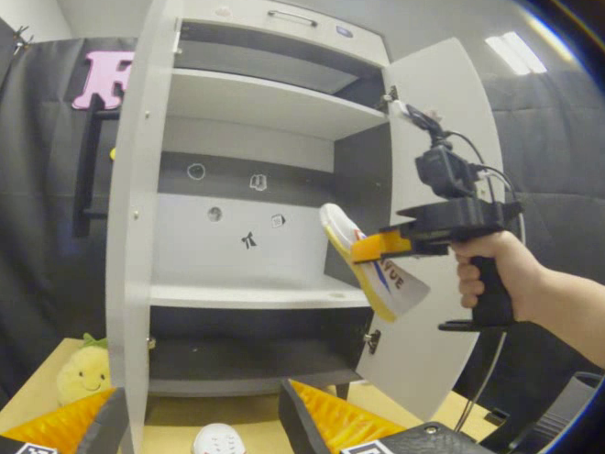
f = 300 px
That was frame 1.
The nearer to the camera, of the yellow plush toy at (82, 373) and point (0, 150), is the yellow plush toy at (82, 373).
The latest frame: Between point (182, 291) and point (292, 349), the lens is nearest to point (182, 291).
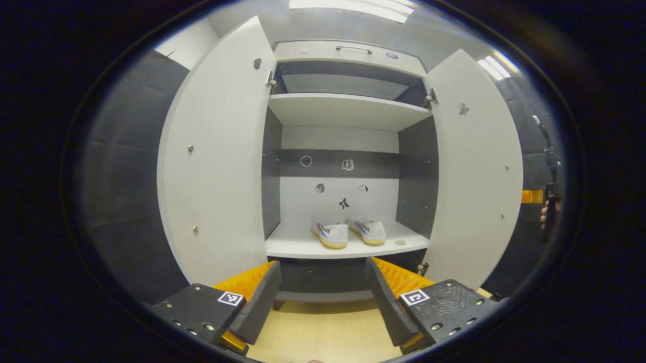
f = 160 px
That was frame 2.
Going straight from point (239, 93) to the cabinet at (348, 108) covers 35 cm.
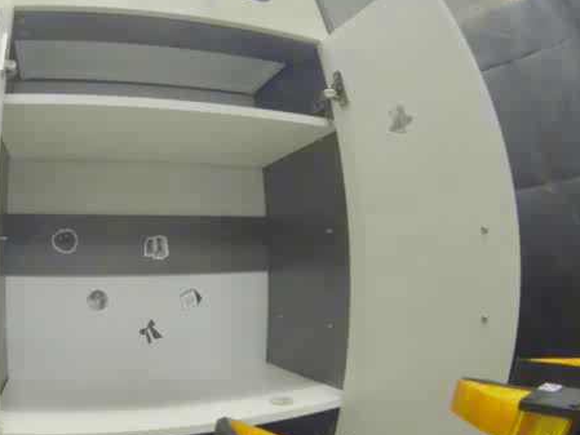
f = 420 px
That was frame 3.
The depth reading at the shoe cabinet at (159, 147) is 70 cm.
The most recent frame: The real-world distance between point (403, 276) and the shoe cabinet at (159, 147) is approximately 48 cm.
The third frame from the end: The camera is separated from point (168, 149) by 68 cm.
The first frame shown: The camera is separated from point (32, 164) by 59 cm.
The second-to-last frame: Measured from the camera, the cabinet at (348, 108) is 46 cm away.
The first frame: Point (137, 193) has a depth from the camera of 22 cm.
